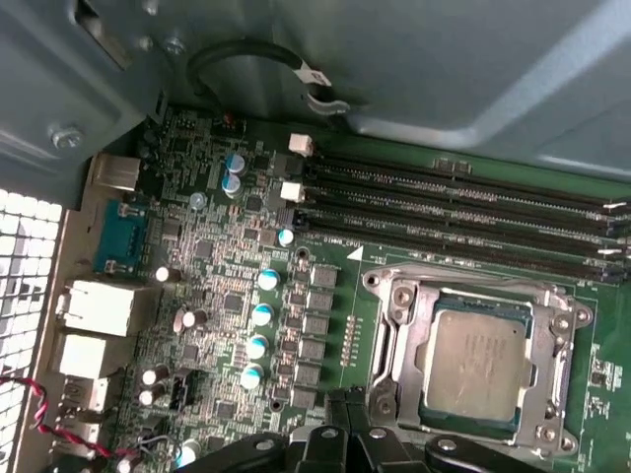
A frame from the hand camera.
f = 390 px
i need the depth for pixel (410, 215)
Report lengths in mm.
Somewhere near 172 millimetres.
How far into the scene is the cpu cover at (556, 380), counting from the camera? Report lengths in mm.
163 millimetres from the camera.
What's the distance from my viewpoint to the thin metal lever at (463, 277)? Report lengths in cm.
17.0 centimetres from the camera.
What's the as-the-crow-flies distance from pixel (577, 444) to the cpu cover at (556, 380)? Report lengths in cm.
Around 3.1 centimetres.
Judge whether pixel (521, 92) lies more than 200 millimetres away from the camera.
no
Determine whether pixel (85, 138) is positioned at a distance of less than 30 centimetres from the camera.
yes
